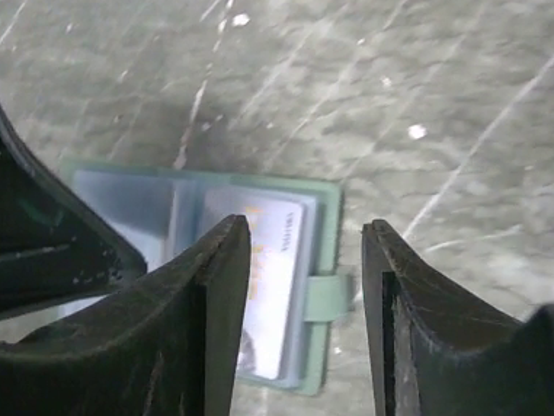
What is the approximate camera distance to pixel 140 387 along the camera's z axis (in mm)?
71

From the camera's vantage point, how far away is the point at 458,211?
0.27 metres

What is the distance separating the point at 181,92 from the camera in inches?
12.32

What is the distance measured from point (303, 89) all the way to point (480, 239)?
0.12m

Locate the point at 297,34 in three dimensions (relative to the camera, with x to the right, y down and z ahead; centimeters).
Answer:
(1.1, -9.1, 29.4)

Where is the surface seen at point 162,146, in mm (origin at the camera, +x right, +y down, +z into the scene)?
(-62, -34, 316)

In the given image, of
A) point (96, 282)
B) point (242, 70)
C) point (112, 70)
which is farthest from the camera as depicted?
point (112, 70)

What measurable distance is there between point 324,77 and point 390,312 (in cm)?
21.5

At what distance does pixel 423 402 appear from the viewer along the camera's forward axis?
2.55 inches

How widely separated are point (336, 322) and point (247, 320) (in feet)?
0.14

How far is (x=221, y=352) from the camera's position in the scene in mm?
119

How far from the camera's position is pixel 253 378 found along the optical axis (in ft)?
0.94

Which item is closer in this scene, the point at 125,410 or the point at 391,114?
the point at 125,410

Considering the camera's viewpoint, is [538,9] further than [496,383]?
Yes

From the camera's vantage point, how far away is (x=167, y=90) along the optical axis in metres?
0.32

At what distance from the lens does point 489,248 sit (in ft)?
0.87

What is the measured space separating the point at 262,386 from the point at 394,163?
130mm

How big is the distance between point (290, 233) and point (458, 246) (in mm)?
81

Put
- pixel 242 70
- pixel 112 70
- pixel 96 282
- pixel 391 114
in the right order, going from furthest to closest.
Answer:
pixel 112 70 → pixel 242 70 → pixel 391 114 → pixel 96 282

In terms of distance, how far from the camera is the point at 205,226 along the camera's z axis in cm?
29.8

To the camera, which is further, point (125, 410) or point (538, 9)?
point (538, 9)

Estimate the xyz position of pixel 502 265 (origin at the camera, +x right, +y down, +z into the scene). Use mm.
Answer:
(106, 27, 264)

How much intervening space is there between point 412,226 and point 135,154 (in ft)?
0.51
